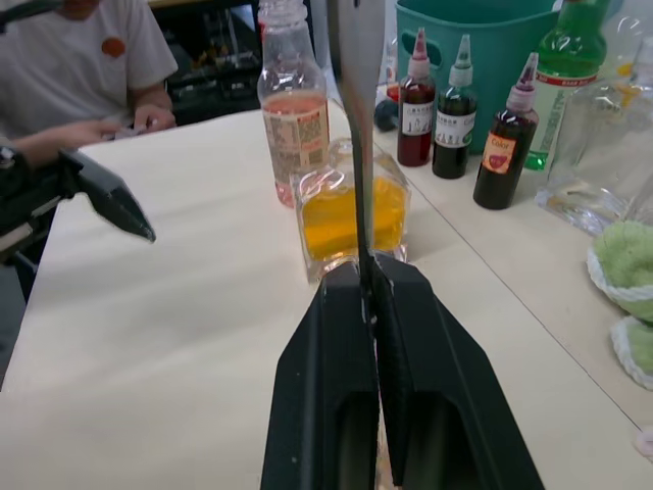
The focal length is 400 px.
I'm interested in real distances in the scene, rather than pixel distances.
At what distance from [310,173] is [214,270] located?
128 mm

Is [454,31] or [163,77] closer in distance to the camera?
[454,31]

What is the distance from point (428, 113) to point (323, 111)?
0.127 metres

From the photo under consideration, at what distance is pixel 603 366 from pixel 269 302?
247 mm

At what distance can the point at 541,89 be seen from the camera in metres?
0.404

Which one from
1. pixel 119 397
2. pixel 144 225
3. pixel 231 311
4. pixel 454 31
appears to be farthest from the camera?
pixel 454 31

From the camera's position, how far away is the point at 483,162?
1.285 ft

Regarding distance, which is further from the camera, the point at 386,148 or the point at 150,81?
the point at 150,81

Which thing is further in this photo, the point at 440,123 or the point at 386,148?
the point at 386,148

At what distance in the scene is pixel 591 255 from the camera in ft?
1.057

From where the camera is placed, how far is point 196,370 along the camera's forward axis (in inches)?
11.38

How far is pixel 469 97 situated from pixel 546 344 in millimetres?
245

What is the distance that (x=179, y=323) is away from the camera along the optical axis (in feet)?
1.054

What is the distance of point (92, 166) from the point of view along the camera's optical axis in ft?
0.745

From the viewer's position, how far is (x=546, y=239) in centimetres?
37.0

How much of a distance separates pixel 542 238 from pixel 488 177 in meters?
0.077

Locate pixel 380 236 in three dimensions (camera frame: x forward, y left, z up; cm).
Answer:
(33.3, -4.4, 0.4)

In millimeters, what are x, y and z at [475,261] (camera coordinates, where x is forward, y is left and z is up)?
(355, -133, -18)

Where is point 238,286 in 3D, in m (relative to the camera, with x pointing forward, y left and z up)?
(0.349, 0.077, -0.039)

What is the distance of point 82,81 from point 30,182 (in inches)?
33.12

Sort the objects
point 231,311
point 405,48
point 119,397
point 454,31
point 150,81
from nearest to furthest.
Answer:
1. point 119,397
2. point 231,311
3. point 454,31
4. point 405,48
5. point 150,81

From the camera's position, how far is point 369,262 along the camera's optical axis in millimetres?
87

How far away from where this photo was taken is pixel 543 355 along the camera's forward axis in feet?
0.919
